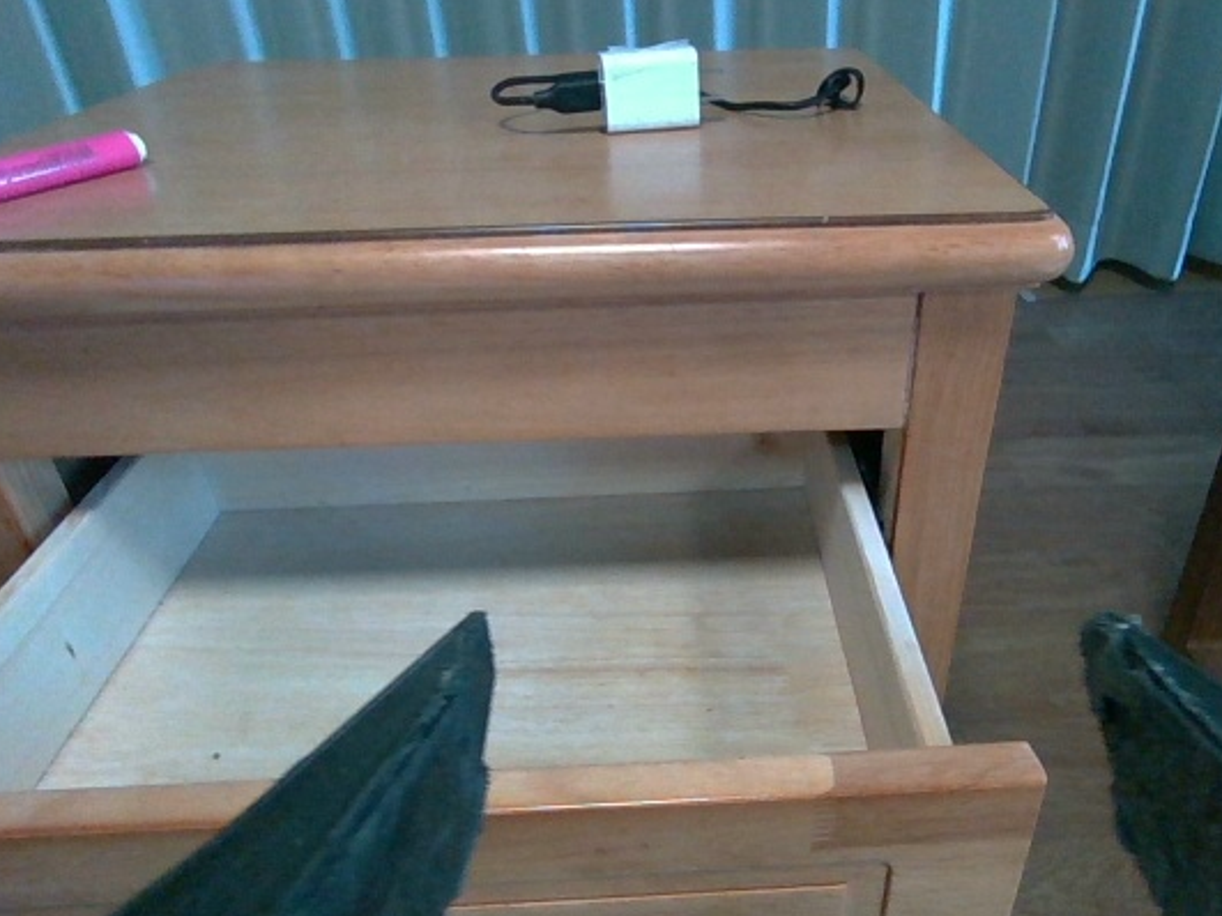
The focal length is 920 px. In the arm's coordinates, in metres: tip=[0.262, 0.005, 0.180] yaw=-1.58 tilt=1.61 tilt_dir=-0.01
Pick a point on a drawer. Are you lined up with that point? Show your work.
Drawer: at (732, 785)
Going straight down, the gripper lands: below the image
Error right in the image: about -0.005 m
Error up in the image: about 0.087 m
Image right, in the arm's axes = (cos(yaw), sin(yaw)) = (cos(-1.58), sin(-1.58)) = (-0.009, -1.000)
Image up, in the arm's axes = (-sin(yaw), cos(yaw)) = (1.000, -0.009)
Move = error right * image right + error up * image up = -0.005 * (-0.009, -1.000) + 0.087 * (1.000, -0.009) = (0.087, 0.004) m
Goal = tip + move = (0.262, 0.005) + (0.087, 0.004) = (0.349, 0.009) m
Length of the move = sqrt(0.087^2 + 0.004^2) = 0.087 m
Lined up (within 0.02 m)? 0.087 >= 0.02, so no
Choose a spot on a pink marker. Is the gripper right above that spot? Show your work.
Pink marker: at (63, 164)
Going straight down, the gripper lands: below the image
Error right in the image: about -0.282 m
Error up in the image: about 0.313 m
Image right, in the arm's axes = (cos(yaw), sin(yaw)) = (cos(-1.58), sin(-1.58)) = (-0.009, -1.000)
Image up, in the arm's axes = (-sin(yaw), cos(yaw)) = (1.000, -0.009)
Move = error right * image right + error up * image up = -0.282 * (-0.009, -1.000) + 0.313 * (1.000, -0.009) = (0.316, 0.279) m
Goal = tip + move = (0.262, 0.005) + (0.316, 0.279) = (0.578, 0.284) m
Length of the move = sqrt(0.316^2 + 0.279^2) = 0.422 m
Lined up (within 0.02 m)? 0.422 >= 0.02, so no
